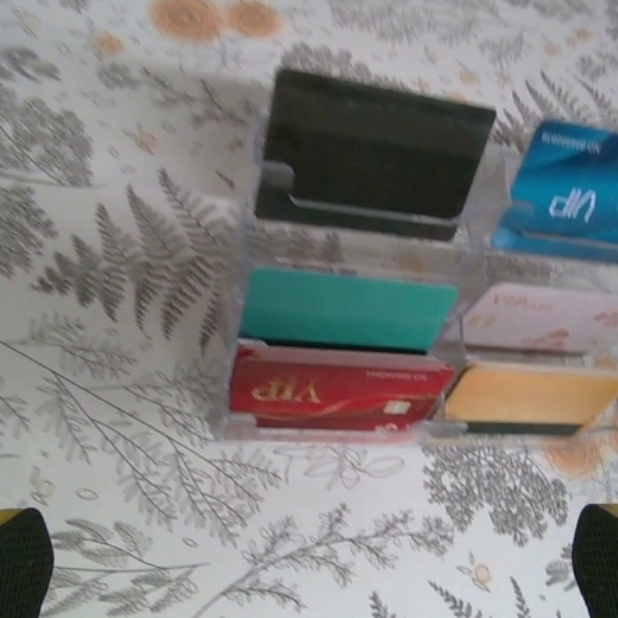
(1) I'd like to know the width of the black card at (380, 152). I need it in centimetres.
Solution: Roughly 5.1cm.
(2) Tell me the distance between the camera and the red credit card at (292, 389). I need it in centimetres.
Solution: Roughly 22.2cm.
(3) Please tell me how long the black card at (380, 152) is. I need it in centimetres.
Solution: Roughly 8.1cm.
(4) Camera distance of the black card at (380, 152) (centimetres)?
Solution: Roughly 20.0cm.
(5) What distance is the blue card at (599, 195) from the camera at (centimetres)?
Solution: Roughly 22.7cm.
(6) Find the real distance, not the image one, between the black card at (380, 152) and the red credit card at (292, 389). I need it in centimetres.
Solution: Roughly 9.8cm.
